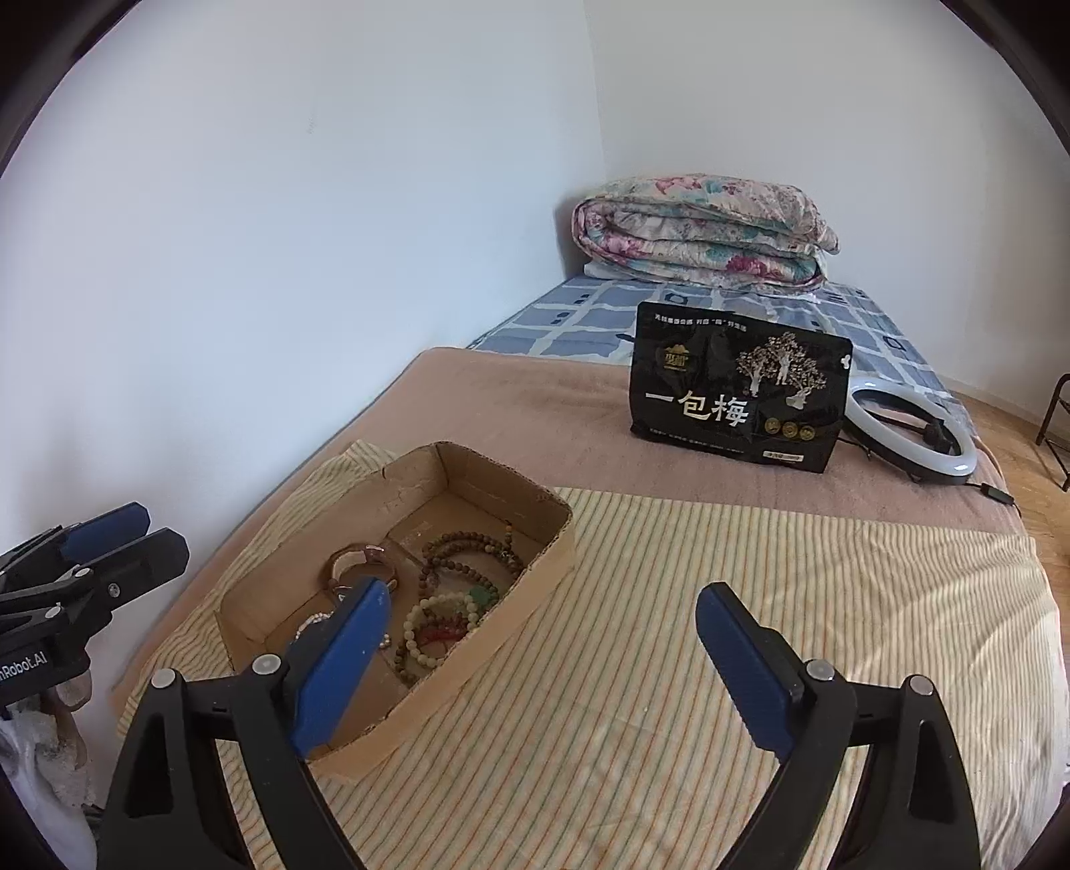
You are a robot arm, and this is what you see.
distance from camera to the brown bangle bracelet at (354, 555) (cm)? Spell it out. thirty-three centimetres
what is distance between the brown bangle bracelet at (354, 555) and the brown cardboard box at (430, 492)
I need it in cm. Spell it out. ten centimetres
